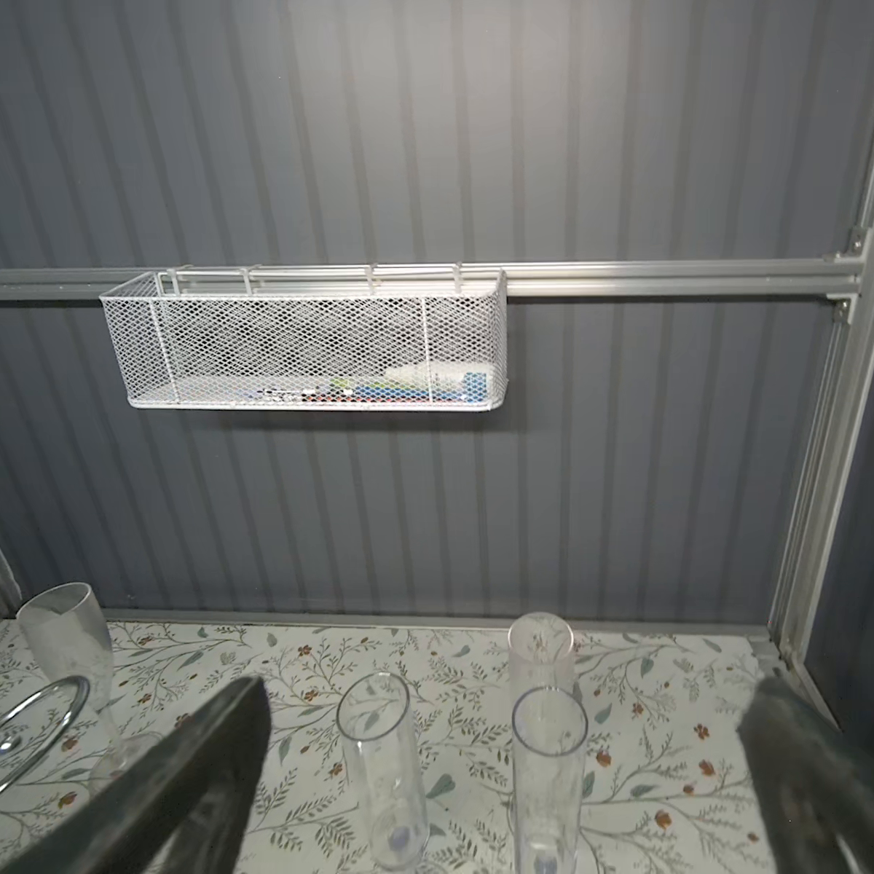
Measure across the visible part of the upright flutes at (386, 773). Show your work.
Physical size ≈ 4.7 cm
Edge pixels: (347, 778), (421, 769)
Size in the image = √((421 - 347)² + (778 - 769)²) = 75 px
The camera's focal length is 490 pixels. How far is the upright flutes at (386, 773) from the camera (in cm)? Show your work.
Depth = focal length · physical size / size in the image = 490 · 4.7 / 75 = 30.7 cm
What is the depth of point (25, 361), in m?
0.641
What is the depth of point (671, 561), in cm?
68.3
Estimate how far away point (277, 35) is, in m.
0.488
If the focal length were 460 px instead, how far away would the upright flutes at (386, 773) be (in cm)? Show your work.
Depth = focal length · physical size / size in the image = 460 · 4.7 / 75 = 28.8 cm
